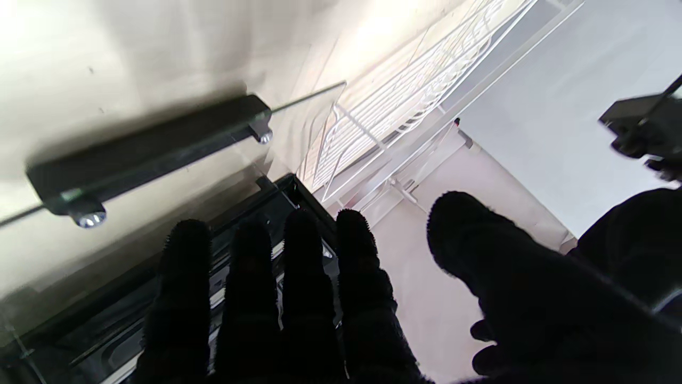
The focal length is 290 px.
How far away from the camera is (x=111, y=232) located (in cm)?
20.7

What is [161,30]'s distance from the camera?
117 millimetres

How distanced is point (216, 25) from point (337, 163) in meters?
0.413

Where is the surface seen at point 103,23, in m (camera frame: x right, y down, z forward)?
(-0.078, -0.058, 0.099)

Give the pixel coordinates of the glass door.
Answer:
(159, 159)

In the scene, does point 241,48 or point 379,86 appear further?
point 379,86

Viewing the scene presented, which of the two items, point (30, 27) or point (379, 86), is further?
point (379, 86)

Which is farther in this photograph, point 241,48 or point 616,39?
point 616,39

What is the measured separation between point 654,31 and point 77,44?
47.04 inches

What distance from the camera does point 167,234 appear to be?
27.8 cm

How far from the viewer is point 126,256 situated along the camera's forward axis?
25.2 cm

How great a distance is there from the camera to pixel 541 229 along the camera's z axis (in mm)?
888

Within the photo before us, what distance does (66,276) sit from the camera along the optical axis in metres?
0.209

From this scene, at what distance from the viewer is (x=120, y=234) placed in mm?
219

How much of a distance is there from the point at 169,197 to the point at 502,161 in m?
1.101

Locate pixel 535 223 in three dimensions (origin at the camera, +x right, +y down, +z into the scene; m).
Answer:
(0.640, 0.100, 0.893)

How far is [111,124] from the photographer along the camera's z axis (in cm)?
13.5

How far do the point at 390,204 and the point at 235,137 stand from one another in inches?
26.98
